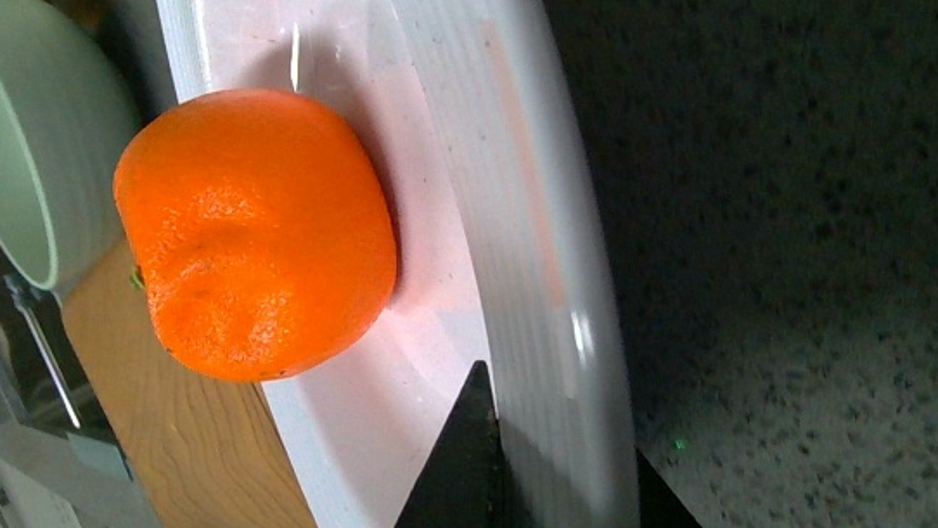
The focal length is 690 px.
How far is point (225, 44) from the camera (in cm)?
19.2
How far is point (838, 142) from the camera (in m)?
0.11
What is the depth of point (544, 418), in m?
0.07
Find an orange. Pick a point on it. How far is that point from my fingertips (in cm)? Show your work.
Where the fingertips would meet: pixel (501, 381), depth ≈ 10.0 cm
Orange: pixel (251, 205), depth ≈ 14.0 cm
Forward = object depth - fingertip depth = 14.0 - 10.0 = 4.0 cm
Right of the fingertips ≈ -4.8 cm
Down from the fingertips ≈ -2.7 cm
Distance = √(forward² + right² + down²) = √(4.0² + (-4.8)² + (-2.7)²) = 6.8 cm
